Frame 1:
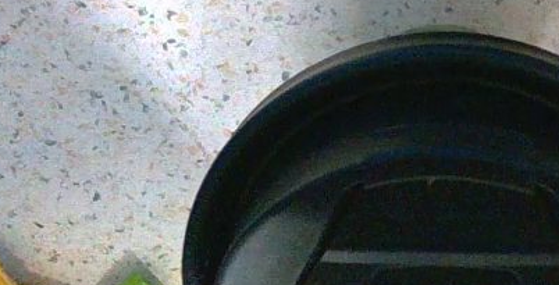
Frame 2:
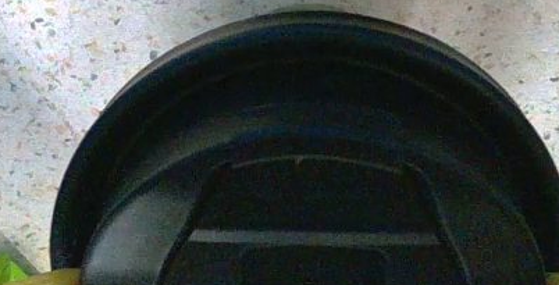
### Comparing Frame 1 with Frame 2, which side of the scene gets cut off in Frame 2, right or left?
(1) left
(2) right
1

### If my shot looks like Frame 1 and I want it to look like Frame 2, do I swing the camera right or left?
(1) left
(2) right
2

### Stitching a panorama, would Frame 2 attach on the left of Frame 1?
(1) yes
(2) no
2

